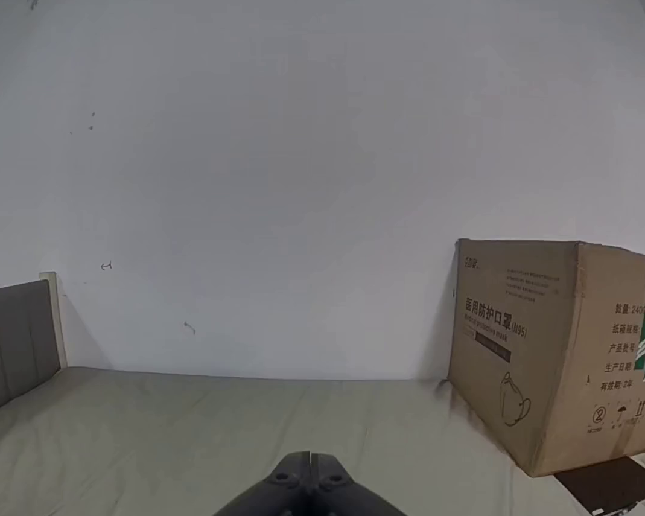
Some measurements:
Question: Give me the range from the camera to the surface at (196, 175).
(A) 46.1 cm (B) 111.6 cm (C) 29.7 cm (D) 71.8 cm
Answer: B

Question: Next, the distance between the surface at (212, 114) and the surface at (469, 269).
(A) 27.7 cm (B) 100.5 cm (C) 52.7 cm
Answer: B

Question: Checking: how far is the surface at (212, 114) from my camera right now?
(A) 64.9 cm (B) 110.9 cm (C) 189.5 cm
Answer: B

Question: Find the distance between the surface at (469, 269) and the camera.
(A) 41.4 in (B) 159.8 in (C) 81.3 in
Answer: A

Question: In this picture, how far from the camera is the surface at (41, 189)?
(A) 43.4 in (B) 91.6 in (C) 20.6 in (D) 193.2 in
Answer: A

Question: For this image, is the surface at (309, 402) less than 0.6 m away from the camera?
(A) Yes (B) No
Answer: B

